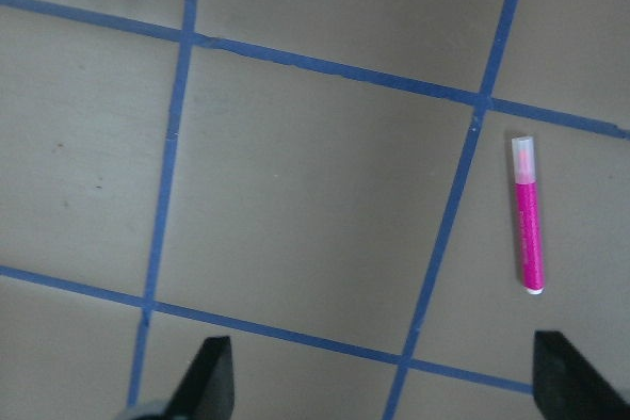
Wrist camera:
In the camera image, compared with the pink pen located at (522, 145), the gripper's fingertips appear lower.
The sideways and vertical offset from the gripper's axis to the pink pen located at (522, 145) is 5.0 inches to the right and 1.9 inches up.
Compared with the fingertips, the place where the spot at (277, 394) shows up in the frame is lower.
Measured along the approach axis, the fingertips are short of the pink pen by 9.2 inches.
